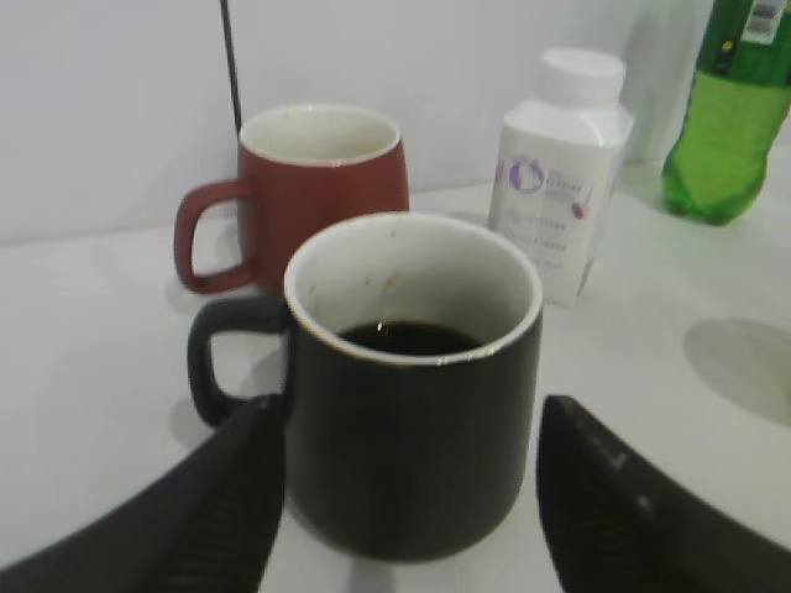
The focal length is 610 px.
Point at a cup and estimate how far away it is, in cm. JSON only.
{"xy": [319, 166], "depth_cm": 26.6}
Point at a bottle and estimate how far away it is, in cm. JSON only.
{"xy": [739, 98], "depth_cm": 36.1}
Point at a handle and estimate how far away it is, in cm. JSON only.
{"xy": [202, 198], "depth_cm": 27.4}
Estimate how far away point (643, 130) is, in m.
0.473
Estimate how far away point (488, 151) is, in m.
0.437
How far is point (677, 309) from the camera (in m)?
0.324
